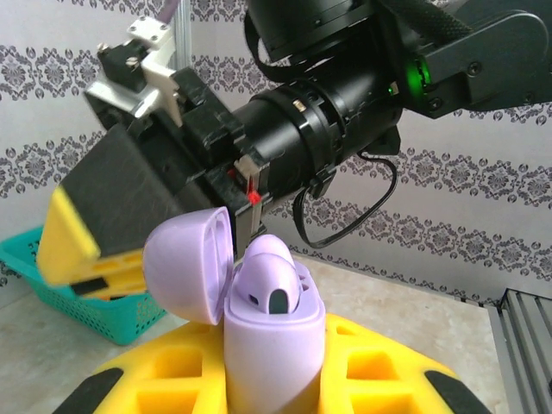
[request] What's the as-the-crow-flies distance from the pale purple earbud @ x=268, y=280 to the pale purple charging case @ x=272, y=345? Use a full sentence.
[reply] Between the pale purple earbud @ x=268, y=280 and the pale purple charging case @ x=272, y=345, the distance is 11 mm.
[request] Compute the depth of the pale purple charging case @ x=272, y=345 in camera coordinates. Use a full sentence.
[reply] Looking through the camera, the pale purple charging case @ x=272, y=345 is about 59 mm away.
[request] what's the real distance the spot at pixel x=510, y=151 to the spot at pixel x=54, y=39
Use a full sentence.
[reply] The straight-line distance between the spot at pixel x=510, y=151 and the spot at pixel x=54, y=39 is 745 mm.
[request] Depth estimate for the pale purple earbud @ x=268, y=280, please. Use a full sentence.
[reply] In this image, the depth of the pale purple earbud @ x=268, y=280 is roughly 63 mm.
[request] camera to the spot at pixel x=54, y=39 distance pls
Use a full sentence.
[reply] The camera is separated from the spot at pixel x=54, y=39 by 511 mm.
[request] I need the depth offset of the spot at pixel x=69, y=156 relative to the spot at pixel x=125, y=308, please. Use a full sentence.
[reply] The distance from the camera to the spot at pixel x=69, y=156 minus the distance to the spot at pixel x=125, y=308 comes out to 162 mm.
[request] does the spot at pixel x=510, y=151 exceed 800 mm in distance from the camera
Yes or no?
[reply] No
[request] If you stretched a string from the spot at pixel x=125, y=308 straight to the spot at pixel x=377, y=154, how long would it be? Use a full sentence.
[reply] The spot at pixel x=125, y=308 and the spot at pixel x=377, y=154 sit about 347 mm from each other.
